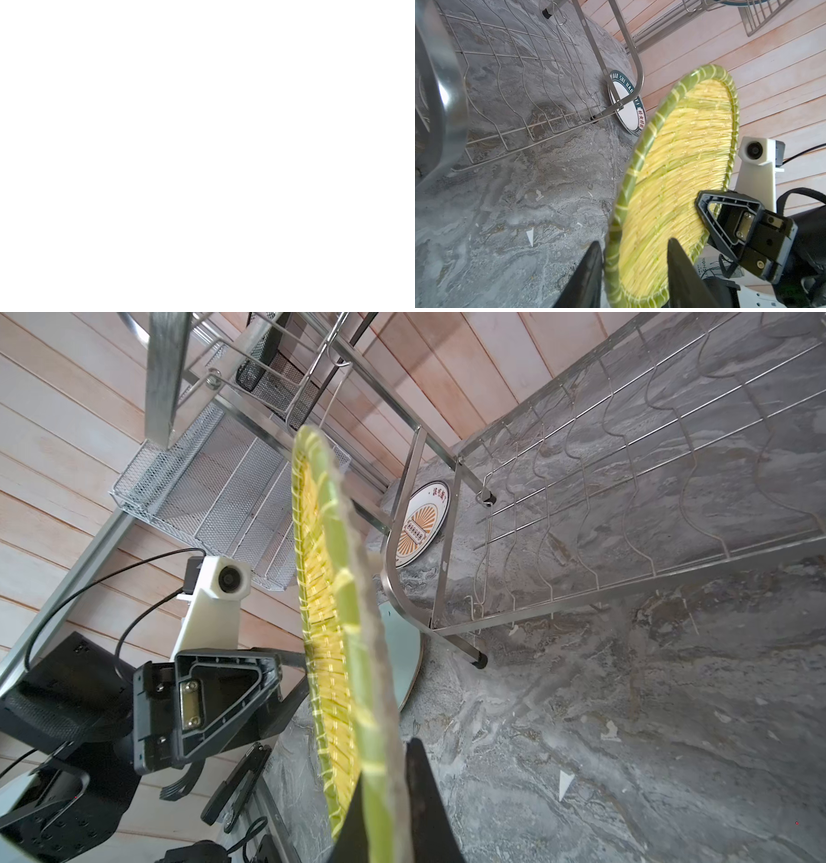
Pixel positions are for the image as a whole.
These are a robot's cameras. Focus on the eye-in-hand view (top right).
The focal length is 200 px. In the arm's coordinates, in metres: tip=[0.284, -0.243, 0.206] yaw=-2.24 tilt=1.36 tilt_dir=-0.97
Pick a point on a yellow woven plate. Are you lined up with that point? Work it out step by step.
Yellow woven plate: pixel (682, 163)
Going straight down, the gripper lands at: (453, 289)
Gap right in the image ≈ 0.043 m
Gap up in the image ≈ 0.066 m
Image right, in the arm's axes = (cos(yaw), sin(yaw)) = (cos(-2.24), sin(-2.24)) = (-0.620, -0.784)
Image up, in the arm's axes = (-sin(yaw), cos(yaw)) = (0.784, -0.620)
Move = gap right · image right + gap up · image up = 0.043 · (-0.620, -0.784) + 0.066 · (0.784, -0.620) = (0.025, -0.075) m
Goal = tip + move = (0.284, -0.243) + (0.025, -0.075) = (0.309, -0.318) m
Distance to move = √(0.025² + (-0.075)²) = 0.079 m
Lined up (within 0.02 m)? 0.079 ≥ 0.02, so no
